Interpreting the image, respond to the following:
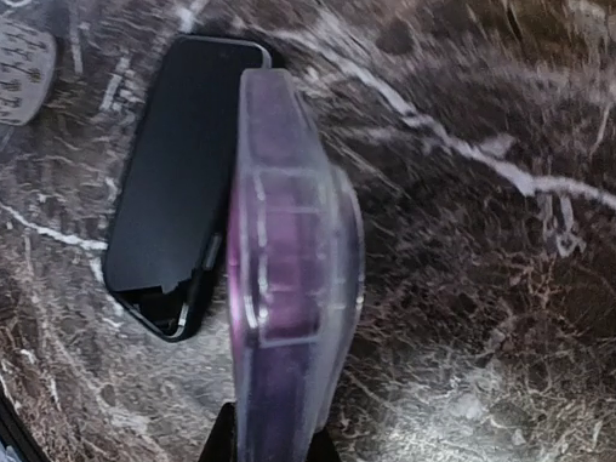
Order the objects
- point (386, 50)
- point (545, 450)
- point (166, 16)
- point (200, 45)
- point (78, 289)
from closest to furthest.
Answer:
point (545, 450) < point (386, 50) < point (200, 45) < point (166, 16) < point (78, 289)

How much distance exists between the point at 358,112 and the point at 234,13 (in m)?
0.09

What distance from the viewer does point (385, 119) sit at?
157 millimetres

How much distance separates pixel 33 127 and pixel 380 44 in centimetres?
29.3

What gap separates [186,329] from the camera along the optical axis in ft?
0.62

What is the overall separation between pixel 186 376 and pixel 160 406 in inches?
1.25

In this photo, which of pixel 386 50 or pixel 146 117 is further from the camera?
pixel 146 117

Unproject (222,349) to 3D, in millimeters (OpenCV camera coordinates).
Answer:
(-40, 57, 191)

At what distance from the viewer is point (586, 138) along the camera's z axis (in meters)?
0.12

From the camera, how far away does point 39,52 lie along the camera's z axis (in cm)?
25.6

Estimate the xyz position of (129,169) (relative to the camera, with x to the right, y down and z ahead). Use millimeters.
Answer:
(-95, -33, 206)

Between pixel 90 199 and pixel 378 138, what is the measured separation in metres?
0.19

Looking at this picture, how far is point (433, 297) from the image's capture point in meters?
0.15

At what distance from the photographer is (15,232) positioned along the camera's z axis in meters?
0.30

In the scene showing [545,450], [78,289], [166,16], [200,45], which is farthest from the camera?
[78,289]

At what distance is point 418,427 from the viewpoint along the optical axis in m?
0.15

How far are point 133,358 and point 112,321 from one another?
0.03 m

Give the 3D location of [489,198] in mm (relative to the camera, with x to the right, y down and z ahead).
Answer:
(65, -11, 139)

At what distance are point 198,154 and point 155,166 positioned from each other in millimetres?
29

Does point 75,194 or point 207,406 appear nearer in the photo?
point 207,406

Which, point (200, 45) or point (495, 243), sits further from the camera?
point (200, 45)

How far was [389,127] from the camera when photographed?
0.16 m

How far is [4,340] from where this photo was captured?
31.2 cm
